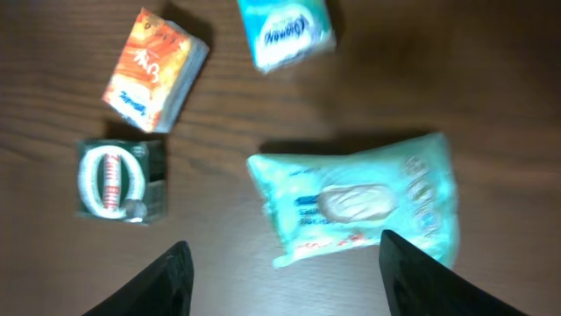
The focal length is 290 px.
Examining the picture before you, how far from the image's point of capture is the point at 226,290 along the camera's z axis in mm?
226

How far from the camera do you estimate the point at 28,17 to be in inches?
10.02

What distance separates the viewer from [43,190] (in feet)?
0.860

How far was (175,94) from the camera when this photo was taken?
0.665ft

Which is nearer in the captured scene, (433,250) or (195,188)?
(433,250)

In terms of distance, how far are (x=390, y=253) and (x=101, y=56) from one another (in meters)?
0.266

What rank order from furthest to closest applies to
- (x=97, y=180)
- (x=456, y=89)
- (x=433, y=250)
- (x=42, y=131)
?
(x=42, y=131) > (x=97, y=180) > (x=456, y=89) > (x=433, y=250)

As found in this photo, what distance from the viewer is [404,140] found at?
7.45 inches

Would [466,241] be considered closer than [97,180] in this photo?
Yes

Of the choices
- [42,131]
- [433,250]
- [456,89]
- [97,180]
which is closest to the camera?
[433,250]

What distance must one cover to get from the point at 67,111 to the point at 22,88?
0.055 metres

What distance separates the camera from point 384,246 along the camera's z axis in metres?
0.092

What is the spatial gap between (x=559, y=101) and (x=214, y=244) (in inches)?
9.77

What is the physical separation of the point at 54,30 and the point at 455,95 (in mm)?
326

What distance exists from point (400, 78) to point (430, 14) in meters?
0.044

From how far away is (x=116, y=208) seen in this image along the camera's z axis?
0.701 ft

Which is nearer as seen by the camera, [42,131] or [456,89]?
[456,89]

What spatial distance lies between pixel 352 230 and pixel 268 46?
122 mm

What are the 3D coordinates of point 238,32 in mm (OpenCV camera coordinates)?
(-29, -92, 211)

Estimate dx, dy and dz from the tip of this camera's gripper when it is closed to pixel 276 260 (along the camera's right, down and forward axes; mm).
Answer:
(-1, 43, 120)

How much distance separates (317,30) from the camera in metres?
0.165

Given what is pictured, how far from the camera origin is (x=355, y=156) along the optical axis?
17.5cm

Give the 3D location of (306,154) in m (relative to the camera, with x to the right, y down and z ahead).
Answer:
(0.020, -0.001, 0.205)

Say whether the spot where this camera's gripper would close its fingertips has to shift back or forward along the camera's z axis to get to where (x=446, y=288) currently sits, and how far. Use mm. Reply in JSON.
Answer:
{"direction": "back", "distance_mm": 35}

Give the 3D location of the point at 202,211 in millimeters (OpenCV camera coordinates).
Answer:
(-60, 44, 226)

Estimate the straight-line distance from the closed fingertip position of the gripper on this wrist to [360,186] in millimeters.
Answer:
87

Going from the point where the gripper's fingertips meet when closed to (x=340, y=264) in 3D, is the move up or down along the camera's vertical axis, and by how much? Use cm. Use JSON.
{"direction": "down", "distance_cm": 4.3}
